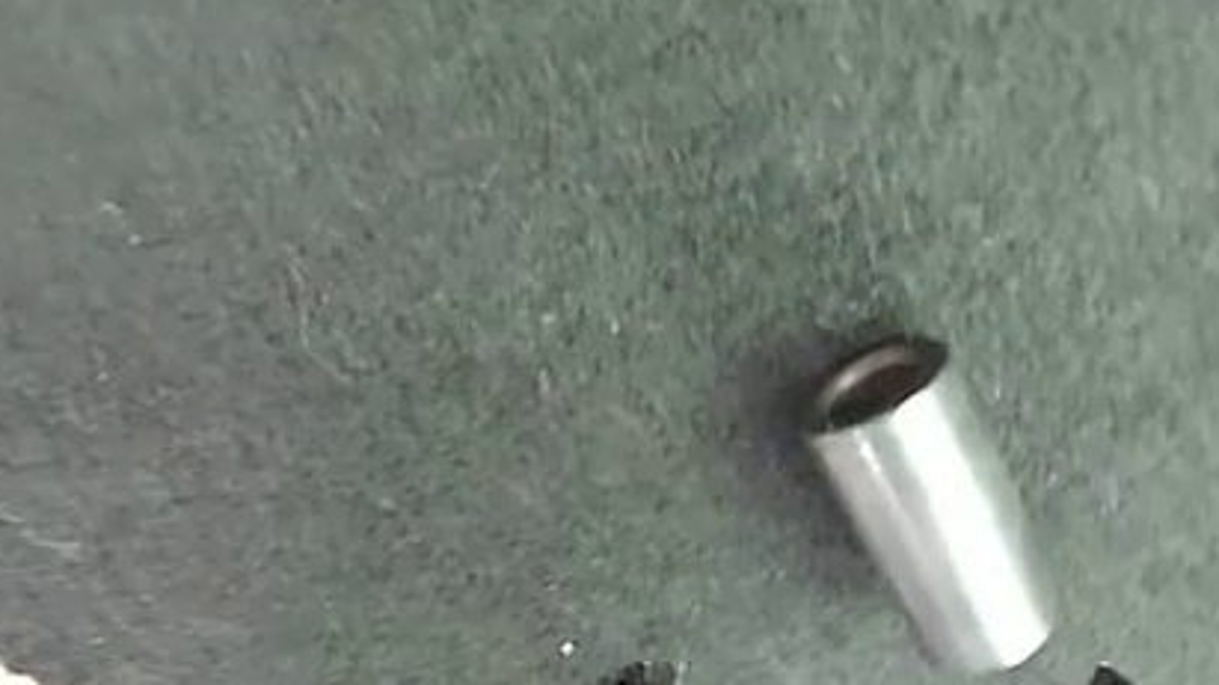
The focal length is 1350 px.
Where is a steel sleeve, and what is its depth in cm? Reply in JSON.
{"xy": [929, 514], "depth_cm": 15.3}
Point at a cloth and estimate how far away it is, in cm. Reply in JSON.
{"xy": [360, 164], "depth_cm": 14.9}
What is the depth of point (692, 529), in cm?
16.9
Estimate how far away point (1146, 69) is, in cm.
14.1
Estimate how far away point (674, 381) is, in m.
0.160
